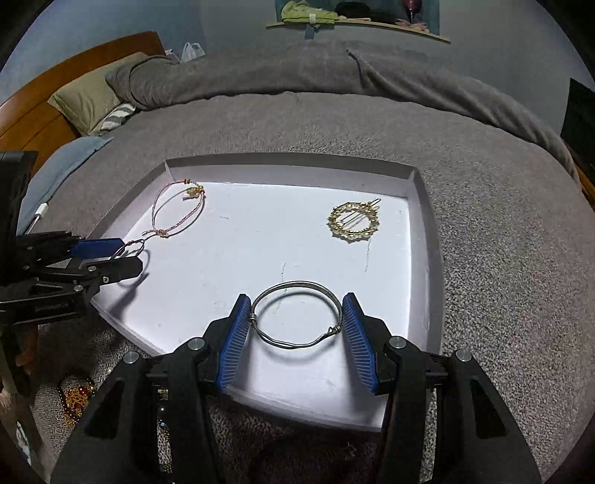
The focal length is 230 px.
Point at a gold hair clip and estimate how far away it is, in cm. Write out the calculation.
Position in the image: (341, 227)
Endpoints: (328, 224), (378, 218)
Size in pixels = sqrt((378 - 328)^2 + (224 - 218)^2) = 50 px
True size ≈ 4.2 cm
Depth = focal length * true size / size in pixels = 230 * 4.2 / 50 = 19.3 cm
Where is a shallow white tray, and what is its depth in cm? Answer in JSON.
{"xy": [261, 232], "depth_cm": 18.6}
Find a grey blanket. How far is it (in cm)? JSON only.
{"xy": [315, 66], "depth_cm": 47.0}
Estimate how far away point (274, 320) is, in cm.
13.5
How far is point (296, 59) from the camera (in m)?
0.49
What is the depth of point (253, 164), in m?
0.22
